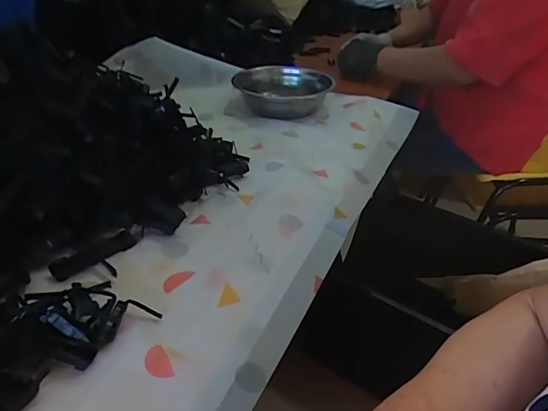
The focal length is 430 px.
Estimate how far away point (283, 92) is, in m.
0.907
